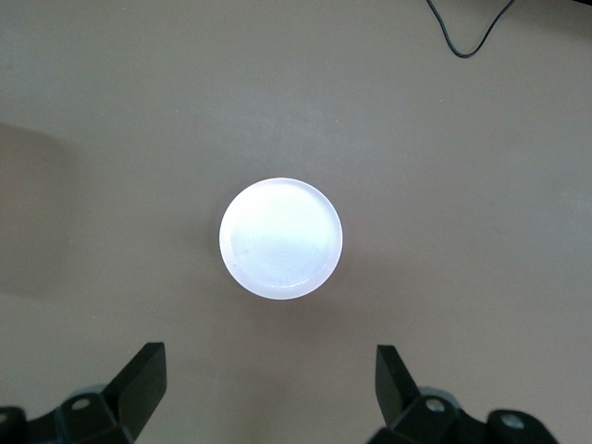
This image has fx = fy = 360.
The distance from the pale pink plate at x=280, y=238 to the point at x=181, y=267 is 16.3 centimetres.
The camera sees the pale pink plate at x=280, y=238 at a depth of 55.5 centimetres.
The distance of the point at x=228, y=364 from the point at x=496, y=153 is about 54.1 centimetres.
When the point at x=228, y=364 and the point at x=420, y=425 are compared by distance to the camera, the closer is the point at x=420, y=425.
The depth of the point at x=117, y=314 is 57.0 centimetres.
